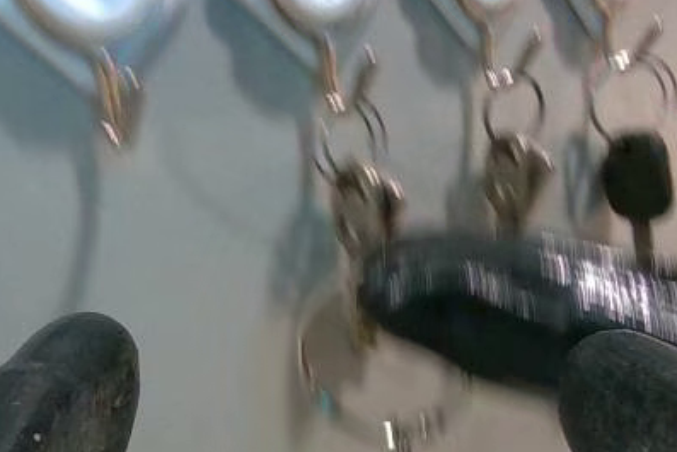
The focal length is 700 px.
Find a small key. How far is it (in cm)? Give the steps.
Position in the image: (638, 179)
Endpoints: (611, 203), (672, 194)
Span in pixels = sqrt((672 - 611)^2 + (203 - 194)^2) = 62 px
Real span ≈ 2.4 cm
Depth = focal length * real span / span in pixels = 700 * 2.4 / 62 = 27.1 cm
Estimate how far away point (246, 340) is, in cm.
19.4
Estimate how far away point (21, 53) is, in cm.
15.1
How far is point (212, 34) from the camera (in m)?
0.173
